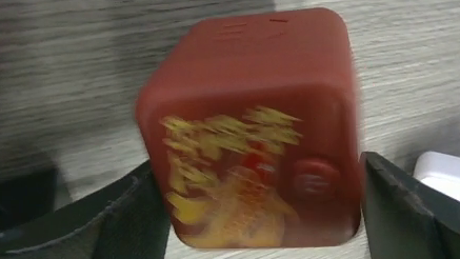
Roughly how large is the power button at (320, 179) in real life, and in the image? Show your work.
Actual size: about 1.1 cm
Opposite edges: (294, 179), (338, 179)
Size in the image = 338 - 294 = 44 px
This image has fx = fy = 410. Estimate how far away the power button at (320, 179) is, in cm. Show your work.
Depth = focal length * actual size / size in the image = 410 * 1.1 / 44 = 10.3 cm
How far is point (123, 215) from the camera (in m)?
0.094
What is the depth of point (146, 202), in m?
0.110
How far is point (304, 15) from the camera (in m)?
0.141
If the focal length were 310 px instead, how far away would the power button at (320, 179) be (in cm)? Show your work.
Depth = focal length * actual size / size in the image = 310 * 1.1 / 44 = 7.8 cm
